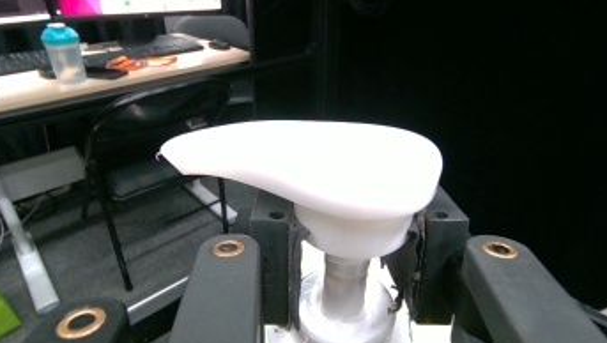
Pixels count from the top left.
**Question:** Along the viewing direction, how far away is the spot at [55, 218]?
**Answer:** Depth: 1.74 meters.

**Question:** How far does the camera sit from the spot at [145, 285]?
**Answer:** Maybe 1.40 meters.

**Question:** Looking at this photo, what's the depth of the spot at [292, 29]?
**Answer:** About 1.33 meters.

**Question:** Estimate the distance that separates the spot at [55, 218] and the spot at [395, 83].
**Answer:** Estimated: 1.58 meters.

